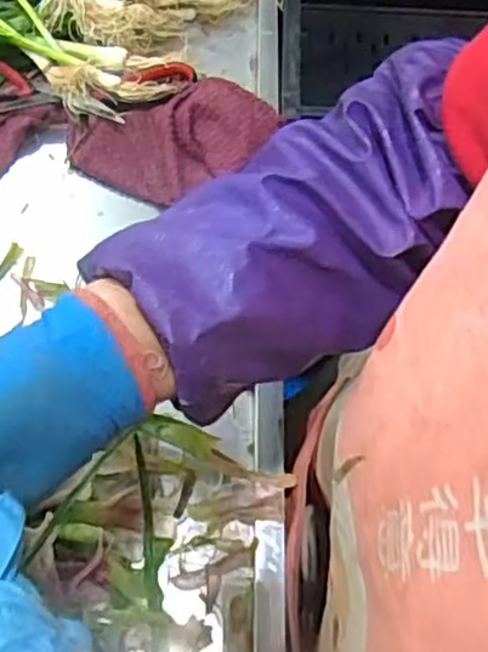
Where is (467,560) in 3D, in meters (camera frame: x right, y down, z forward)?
(0.060, 0.062, 0.238)

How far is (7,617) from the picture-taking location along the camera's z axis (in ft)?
0.86

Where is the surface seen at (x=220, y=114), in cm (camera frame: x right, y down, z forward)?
(-1.9, -17.7, 60.4)

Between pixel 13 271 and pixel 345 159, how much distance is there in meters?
0.34

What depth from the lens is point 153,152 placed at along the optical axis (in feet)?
2.02

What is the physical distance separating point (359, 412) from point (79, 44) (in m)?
0.47

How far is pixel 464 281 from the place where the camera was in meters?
0.27

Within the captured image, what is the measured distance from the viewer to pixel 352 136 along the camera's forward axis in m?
0.35

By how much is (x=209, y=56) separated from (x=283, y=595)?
1.561 feet

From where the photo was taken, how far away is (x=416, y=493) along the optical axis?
10.81 inches

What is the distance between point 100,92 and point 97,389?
0.38m

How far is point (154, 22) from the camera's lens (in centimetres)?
66.8

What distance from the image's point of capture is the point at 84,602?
1.512 feet

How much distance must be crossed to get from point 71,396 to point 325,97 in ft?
2.75

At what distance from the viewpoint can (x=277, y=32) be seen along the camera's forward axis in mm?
688

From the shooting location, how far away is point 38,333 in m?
0.30

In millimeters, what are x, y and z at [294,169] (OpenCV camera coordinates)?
(23, -74, 344)

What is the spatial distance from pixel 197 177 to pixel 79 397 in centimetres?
34.0
